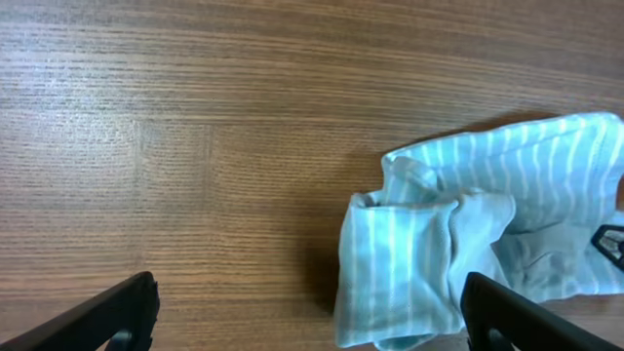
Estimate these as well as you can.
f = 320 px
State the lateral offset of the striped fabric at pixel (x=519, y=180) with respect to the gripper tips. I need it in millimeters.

Maybe 131 mm right.

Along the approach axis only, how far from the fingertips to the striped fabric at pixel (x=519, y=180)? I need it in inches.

About 4.2 in, forward only.

